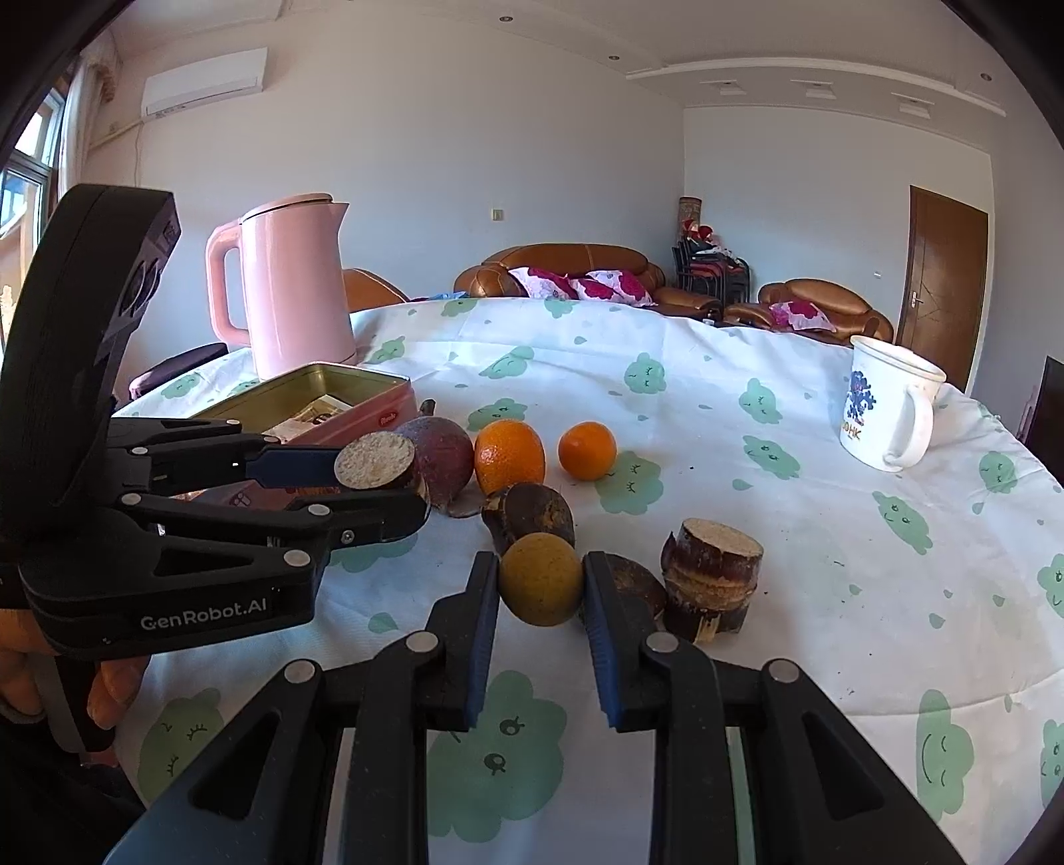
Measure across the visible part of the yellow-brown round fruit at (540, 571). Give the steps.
Physical size ≈ 2.7 cm
Edge pixels: (540, 532), (540, 625)
Size in pixels = 625 - 532 = 93 px
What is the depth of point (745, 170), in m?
3.082
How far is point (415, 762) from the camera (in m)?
0.049
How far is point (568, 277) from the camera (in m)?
2.788
